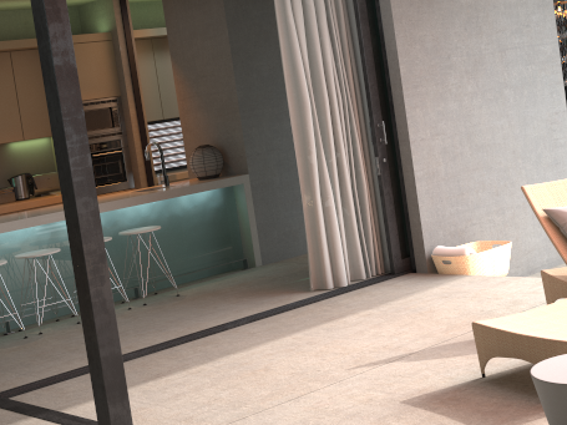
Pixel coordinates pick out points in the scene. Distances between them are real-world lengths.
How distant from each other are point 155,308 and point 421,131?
266 centimetres

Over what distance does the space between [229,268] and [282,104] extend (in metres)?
1.71

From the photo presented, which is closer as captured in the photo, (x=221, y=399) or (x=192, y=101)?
(x=221, y=399)

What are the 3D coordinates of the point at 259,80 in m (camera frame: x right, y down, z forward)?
(-0.23, -1.30, 10.75)

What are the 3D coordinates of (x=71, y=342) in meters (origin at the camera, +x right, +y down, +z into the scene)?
(-1.59, 0.97, 8.29)

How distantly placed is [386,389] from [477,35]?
4.60 metres

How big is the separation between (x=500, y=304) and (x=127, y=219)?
3.82 m

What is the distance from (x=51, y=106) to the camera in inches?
205

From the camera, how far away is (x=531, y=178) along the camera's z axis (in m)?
10.00

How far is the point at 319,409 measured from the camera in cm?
566

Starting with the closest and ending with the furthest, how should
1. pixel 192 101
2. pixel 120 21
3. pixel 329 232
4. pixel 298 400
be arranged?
pixel 298 400 < pixel 329 232 < pixel 192 101 < pixel 120 21

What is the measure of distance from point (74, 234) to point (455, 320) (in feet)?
9.68

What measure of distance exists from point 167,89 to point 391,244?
15.2 feet

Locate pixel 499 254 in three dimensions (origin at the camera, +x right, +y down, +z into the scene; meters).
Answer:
(1.76, 0.34, 9.00)

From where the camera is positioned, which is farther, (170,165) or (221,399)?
(170,165)

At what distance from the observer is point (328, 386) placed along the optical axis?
606 cm

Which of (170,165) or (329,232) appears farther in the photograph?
(170,165)

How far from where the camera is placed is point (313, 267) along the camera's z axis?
893 cm

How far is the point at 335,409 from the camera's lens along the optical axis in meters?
5.62

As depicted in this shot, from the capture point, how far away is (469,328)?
6.95 m

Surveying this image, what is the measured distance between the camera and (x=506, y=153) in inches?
385

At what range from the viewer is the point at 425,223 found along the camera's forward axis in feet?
29.8

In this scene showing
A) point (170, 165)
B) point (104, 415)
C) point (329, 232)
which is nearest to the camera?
point (104, 415)
